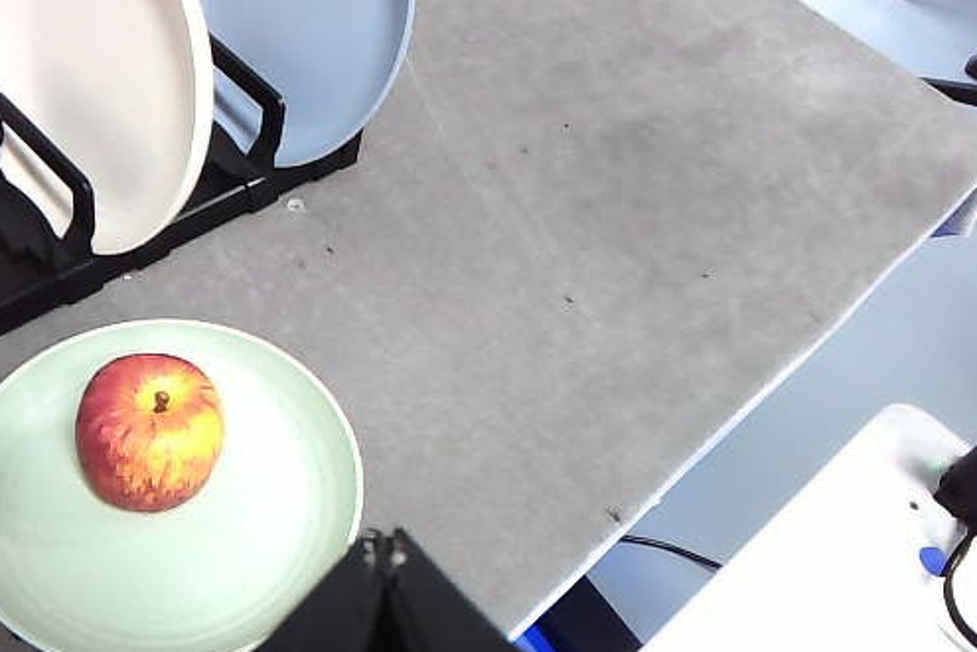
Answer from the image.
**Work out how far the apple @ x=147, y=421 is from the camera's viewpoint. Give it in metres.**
0.427 metres

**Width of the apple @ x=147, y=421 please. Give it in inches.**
2.7 inches

